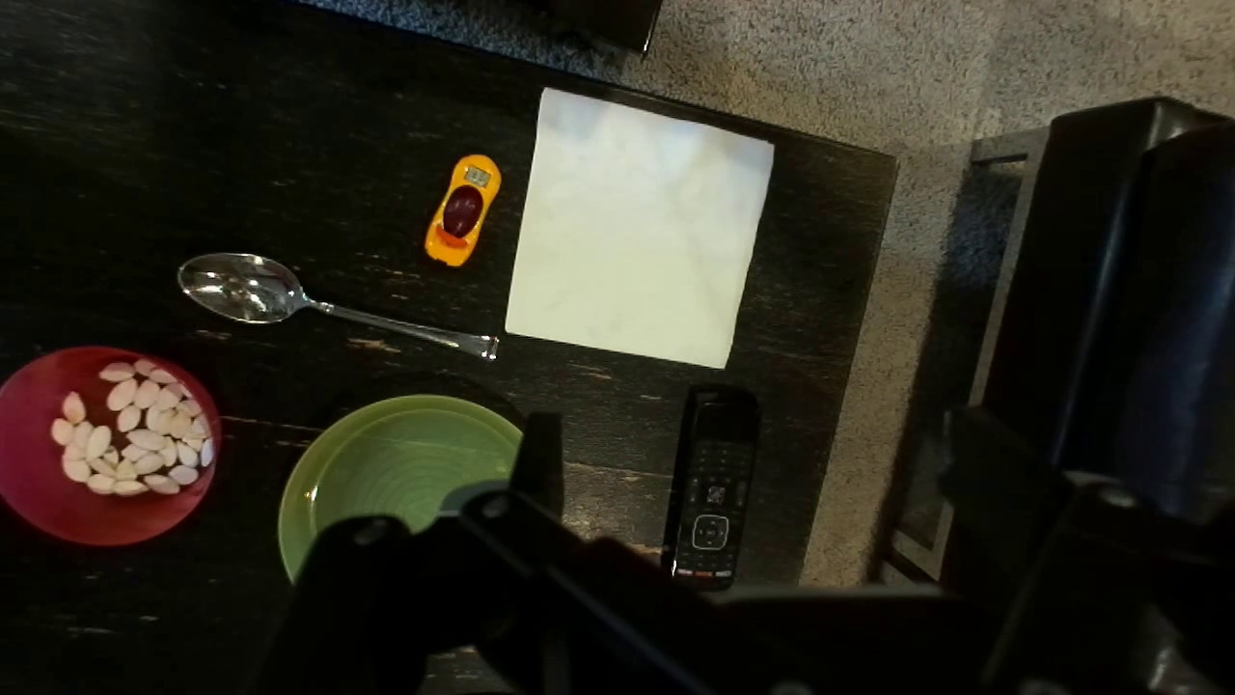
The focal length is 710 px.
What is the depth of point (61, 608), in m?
0.478
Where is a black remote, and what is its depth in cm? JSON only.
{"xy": [715, 484], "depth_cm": 53.2}
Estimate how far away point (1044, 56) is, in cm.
96.3
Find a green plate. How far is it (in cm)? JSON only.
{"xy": [406, 454], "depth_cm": 49.6}
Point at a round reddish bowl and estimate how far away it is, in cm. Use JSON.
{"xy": [29, 445], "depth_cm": 43.9}
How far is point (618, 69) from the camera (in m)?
0.853
